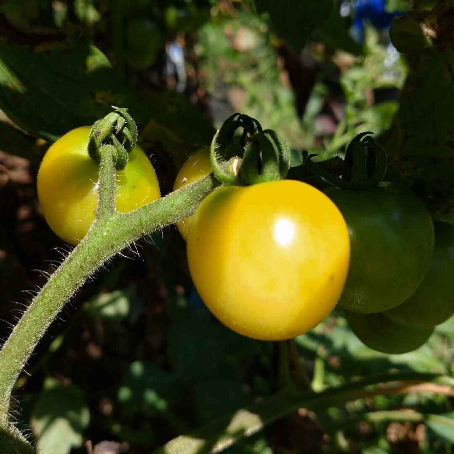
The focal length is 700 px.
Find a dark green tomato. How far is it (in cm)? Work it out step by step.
Location: (384, 245)
Endpoints: (381, 311), (386, 182)
Size in pixels = sqrt((386 - 381)**2 + (311 - 182)**2) = 129 px
Real size ~ 2.6 cm
Depth = focal length * real size / size in pixels = 700 * 2.6 / 129 = 14.1 cm
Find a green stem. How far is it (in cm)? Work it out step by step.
Location: (106, 185)
Endpoints: (104, 218), (109, 146)
Size in pixels = sqrt((109 - 104)**2 + (218 - 146)**2) = 72 px
Real size ~ 1.4 cm
Depth = focal length * real size / size in pixels = 700 * 1.4 / 72 = 13.6 cm
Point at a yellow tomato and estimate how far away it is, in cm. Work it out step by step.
Location: (268, 257)
Endpoints: (192, 222), (341, 291)
Size in pixels = sqrt((341 - 192)**2 + (291 - 222)**2) = 164 px
Real size ~ 2.9 cm
Depth = focal length * real size / size in pixels = 700 * 2.9 / 164 = 12.4 cm
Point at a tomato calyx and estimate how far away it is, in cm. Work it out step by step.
Location: (352, 164)
Endpoints: (308, 169), (386, 159)
Size in pixels = sqrt((386 - 308)**2 + (169 - 159)**2) = 79 px
Real size ~ 1.6 cm
Depth = focal length * real size / size in pixels = 700 * 1.6 / 79 = 14.2 cm
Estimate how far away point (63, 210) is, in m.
0.15
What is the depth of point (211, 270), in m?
0.12
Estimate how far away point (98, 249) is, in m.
0.13
